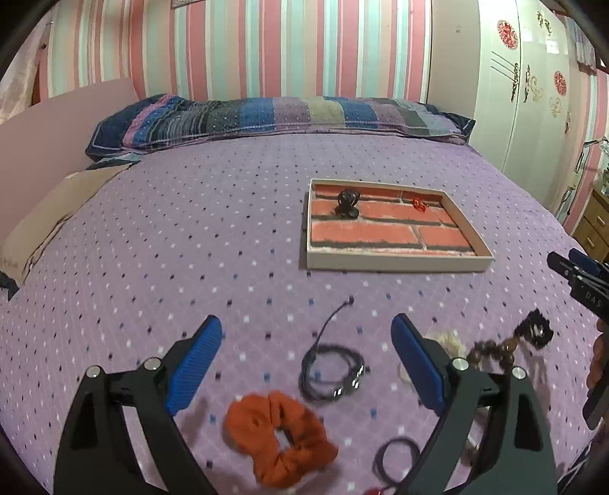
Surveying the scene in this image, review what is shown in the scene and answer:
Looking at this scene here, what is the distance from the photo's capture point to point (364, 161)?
2.259 ft

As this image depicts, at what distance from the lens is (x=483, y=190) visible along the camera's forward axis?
0.59 metres

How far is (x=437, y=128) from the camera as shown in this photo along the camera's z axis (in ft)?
3.41

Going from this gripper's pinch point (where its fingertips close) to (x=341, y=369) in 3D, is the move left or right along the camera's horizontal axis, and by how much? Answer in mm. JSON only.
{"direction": "right", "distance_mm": 38}

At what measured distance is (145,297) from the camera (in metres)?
0.29

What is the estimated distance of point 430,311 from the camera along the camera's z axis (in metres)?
0.28

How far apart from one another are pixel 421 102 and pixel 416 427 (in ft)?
6.59

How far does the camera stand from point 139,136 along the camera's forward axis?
2.954 ft

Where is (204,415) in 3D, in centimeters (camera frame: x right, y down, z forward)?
(-10.1, 16.6, 17.5)

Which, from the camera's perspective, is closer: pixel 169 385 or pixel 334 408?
pixel 169 385

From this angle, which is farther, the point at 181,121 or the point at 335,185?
the point at 181,121

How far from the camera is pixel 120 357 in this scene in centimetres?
20.5

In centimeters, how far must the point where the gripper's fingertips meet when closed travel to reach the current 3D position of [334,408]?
13.8

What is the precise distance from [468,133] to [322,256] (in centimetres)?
136.6

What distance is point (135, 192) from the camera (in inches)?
22.44

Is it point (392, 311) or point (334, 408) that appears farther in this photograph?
point (392, 311)

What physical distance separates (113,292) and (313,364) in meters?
0.33

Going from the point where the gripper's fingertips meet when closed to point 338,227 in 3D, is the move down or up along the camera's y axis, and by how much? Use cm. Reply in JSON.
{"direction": "up", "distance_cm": 7.6}

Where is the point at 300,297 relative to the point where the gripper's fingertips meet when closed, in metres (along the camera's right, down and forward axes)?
(-0.007, 0.027, 0.172)

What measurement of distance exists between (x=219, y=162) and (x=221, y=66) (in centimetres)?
116.2

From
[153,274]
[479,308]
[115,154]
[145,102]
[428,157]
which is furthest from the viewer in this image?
[145,102]

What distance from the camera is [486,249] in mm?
336

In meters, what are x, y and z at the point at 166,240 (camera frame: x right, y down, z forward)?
(-0.266, -0.018, 0.394)

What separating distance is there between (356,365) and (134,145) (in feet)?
4.42

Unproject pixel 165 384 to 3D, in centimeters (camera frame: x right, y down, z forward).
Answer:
(-5.0, 4.7, 6.2)

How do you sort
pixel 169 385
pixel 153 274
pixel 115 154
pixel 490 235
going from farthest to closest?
pixel 115 154 → pixel 490 235 → pixel 153 274 → pixel 169 385

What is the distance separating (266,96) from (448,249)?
1581 mm
